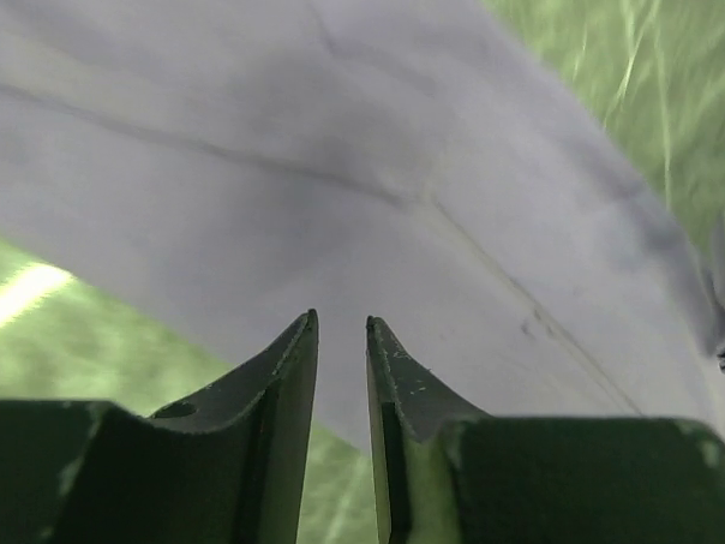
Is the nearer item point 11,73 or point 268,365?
point 268,365

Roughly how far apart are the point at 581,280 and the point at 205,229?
8.40 inches

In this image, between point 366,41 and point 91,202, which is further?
point 366,41

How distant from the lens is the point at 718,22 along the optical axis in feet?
0.92

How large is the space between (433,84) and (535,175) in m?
0.08

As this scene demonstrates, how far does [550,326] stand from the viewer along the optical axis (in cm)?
27.7

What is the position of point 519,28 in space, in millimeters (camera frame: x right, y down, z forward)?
(80, -124, 237)

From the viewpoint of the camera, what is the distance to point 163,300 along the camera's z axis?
0.20 m

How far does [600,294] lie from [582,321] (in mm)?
20

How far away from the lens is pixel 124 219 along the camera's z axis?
0.19 m

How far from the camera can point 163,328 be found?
0.679ft

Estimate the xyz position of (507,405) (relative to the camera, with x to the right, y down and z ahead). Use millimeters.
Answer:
(85, 79, 277)

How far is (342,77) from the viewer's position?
0.21 metres

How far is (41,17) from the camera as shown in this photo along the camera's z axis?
17.3 cm

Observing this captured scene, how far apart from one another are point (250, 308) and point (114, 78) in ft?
0.36

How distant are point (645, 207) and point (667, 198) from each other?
0.062 ft

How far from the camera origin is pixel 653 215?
28.9 centimetres

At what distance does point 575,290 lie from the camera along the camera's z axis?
0.914ft

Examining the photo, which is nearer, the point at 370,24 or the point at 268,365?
the point at 268,365

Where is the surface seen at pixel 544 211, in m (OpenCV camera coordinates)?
(0.101, -0.034, 0.262)

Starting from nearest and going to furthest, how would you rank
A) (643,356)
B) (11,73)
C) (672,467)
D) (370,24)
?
(672,467)
(11,73)
(370,24)
(643,356)

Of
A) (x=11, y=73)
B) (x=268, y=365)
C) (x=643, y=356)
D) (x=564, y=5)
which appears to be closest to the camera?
(x=268, y=365)

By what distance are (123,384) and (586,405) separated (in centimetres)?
26.7
